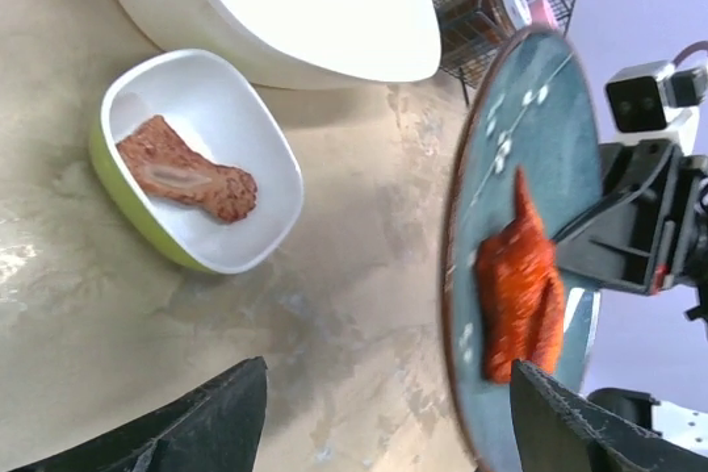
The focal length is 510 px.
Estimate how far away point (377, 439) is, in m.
0.390
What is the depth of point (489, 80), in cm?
18.5
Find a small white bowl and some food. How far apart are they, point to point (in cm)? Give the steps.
Small white bowl: at (191, 87), depth ≈ 26.3 cm
Food: at (167, 170), depth ≈ 25.5 cm
Offset across the image ≈ 4.5 cm
Depth offset = 26.3 - 25.5 = 0.8 cm
Total distance = √(offset across the image² + depth offset²) = √(4.5² + 0.8²) = 4.6 cm
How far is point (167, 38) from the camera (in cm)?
26.8
